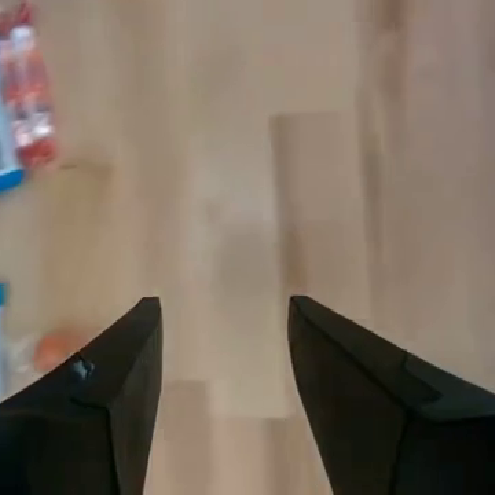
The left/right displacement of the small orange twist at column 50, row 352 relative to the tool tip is 0.09 m left.
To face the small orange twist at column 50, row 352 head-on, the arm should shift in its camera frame down.
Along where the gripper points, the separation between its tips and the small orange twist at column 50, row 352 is 0.13 m.
